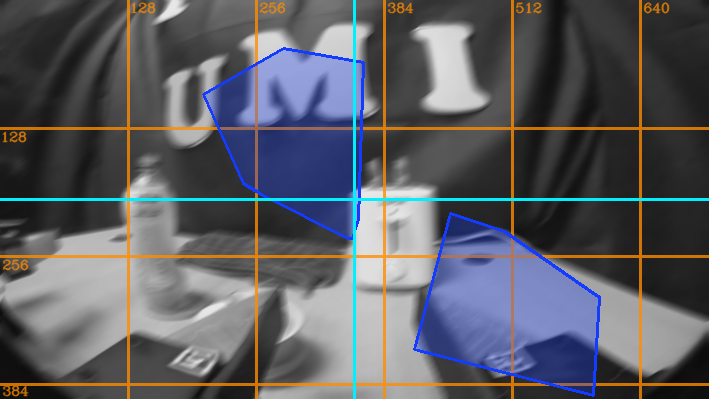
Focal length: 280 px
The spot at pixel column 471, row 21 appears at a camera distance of 22.8 inches.
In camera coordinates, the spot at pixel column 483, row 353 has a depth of 3.2 inches.
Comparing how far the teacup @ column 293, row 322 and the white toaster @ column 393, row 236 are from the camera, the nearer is the teacup.
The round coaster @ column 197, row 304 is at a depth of 12.1 inches.
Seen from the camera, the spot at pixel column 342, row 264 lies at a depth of 21.2 inches.
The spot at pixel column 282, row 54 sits 25.4 inches from the camera.
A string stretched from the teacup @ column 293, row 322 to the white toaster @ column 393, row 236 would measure 8.5 inches.
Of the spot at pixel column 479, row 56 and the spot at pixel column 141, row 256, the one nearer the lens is the spot at pixel column 141, row 256.
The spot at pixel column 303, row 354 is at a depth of 8.5 inches.
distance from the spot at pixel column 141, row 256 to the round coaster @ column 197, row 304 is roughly 4.2 inches
